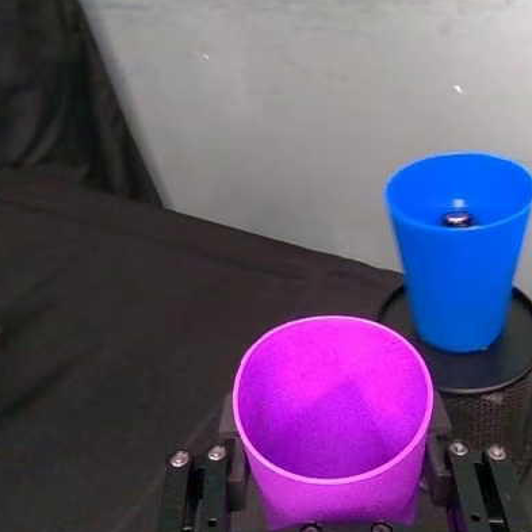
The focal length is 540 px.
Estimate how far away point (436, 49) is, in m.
0.63
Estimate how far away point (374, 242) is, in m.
0.88
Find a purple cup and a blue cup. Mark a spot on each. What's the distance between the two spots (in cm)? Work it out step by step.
Purple cup: at (332, 398), depth ≈ 15.7 cm
Blue cup: at (459, 207), depth ≈ 28.5 cm
Gap across the image ≈ 10.0 cm
Depth gap = 28.5 - 15.7 = 12.8 cm
Total distance = sqrt(gap across the image^2 + depth gap^2) = sqrt(10.0^2 + 12.8^2) = 16.2 cm
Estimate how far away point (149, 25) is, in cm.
87.6
